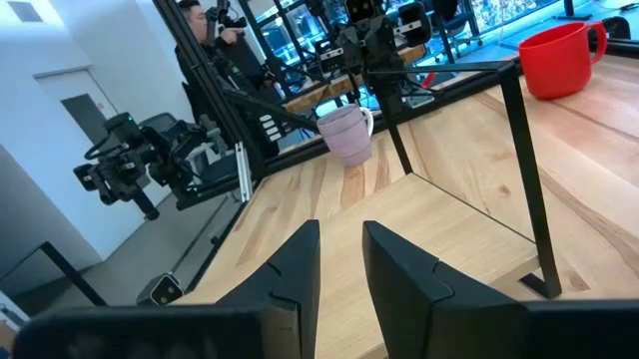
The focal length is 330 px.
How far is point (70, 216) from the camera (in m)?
3.064
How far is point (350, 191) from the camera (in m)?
0.544
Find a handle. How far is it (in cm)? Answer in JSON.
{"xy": [597, 25], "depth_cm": 48.1}
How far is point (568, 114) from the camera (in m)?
0.451
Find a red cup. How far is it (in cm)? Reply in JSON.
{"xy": [557, 63], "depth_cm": 47.0}
